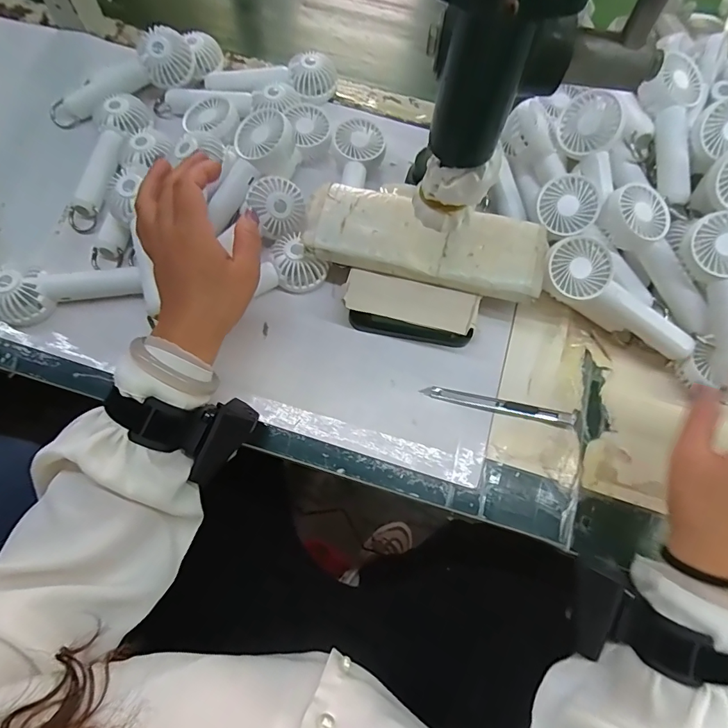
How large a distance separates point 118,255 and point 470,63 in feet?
1.192

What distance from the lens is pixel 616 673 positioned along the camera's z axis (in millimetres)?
305

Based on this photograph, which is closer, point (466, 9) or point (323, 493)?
point (466, 9)

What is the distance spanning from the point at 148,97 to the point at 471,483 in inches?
21.76

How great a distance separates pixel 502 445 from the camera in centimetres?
38.3

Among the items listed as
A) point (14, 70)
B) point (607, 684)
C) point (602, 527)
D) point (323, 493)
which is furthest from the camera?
point (323, 493)

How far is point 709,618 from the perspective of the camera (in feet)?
0.896

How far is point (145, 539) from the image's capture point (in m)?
0.325

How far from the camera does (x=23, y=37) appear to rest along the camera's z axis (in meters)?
0.542

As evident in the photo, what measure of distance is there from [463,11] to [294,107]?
0.313 meters

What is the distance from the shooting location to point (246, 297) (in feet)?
1.118

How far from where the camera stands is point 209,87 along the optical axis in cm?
49.9

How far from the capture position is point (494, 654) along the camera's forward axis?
462 mm

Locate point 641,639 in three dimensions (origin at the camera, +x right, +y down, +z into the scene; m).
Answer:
(0.191, 0.189, 0.299)

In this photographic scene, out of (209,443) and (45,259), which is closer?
(209,443)

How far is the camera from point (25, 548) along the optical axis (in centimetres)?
29.5

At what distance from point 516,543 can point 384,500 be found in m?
0.565

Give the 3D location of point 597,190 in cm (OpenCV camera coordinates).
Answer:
(22.3, -16.6, 41.6)

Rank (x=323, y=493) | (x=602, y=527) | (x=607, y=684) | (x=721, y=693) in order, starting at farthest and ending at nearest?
(x=323, y=493) → (x=602, y=527) → (x=607, y=684) → (x=721, y=693)

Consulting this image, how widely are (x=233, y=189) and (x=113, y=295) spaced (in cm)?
15.3

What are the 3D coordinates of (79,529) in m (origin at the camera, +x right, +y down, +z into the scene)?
(-0.196, 0.114, 0.300)

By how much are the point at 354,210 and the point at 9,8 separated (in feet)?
1.886

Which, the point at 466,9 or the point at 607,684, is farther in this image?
the point at 607,684
